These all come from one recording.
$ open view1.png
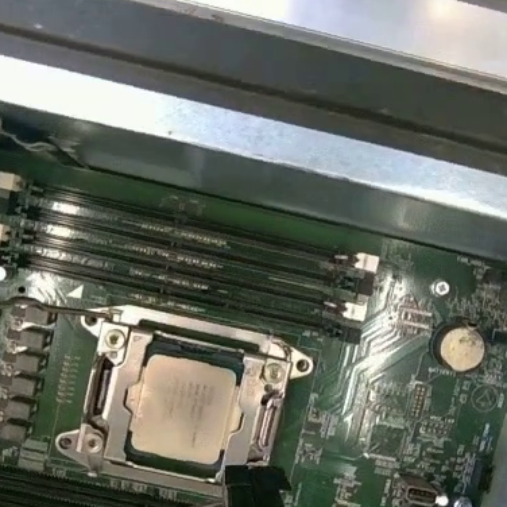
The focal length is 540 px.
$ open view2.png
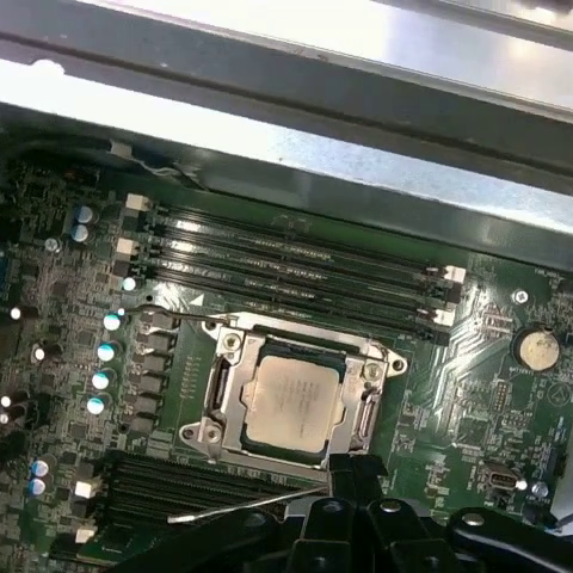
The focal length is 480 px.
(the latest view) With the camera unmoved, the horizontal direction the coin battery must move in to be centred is left.
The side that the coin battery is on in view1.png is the right.
